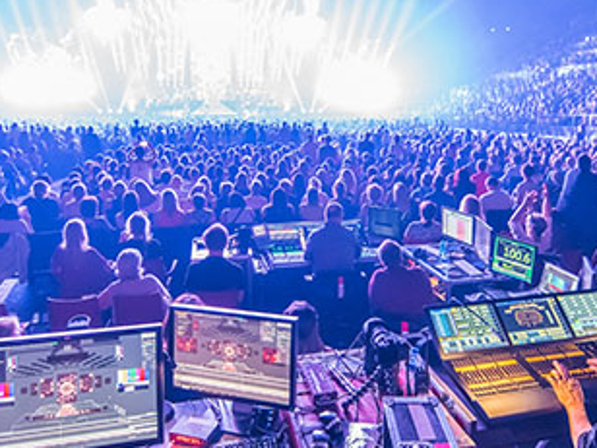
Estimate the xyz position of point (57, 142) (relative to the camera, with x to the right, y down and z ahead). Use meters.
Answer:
(-8.27, -2.93, 18.86)

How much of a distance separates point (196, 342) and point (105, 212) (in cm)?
627

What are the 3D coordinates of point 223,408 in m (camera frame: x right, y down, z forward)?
(-0.50, 1.21, 3.88)

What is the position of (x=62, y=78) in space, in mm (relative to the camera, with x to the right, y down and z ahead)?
(-17660, -11178, 40678)

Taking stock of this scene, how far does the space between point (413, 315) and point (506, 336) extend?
132 cm

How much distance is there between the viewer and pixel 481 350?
4.31 meters

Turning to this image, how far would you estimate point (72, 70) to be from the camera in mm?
40746

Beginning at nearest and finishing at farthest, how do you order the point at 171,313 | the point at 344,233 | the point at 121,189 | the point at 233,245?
the point at 171,313, the point at 344,233, the point at 233,245, the point at 121,189

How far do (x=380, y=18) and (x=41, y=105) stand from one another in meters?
26.7

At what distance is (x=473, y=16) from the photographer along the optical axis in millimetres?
37636

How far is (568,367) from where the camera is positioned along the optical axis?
4.20 m

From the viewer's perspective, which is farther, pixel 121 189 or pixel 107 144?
pixel 107 144

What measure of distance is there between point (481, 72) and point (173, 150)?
28.5m

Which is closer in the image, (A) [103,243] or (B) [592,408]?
(B) [592,408]

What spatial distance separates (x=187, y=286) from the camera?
5790 millimetres

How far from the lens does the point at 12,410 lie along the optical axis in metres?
3.24

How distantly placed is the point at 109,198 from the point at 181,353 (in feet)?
21.4

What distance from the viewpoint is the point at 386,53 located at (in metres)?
42.7

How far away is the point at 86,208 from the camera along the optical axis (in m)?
8.89

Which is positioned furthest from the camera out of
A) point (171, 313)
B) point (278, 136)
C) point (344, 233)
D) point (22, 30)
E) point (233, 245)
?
point (22, 30)

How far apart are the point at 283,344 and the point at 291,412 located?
0.53 meters

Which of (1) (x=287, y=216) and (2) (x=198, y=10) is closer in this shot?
(1) (x=287, y=216)

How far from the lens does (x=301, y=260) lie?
7.24m
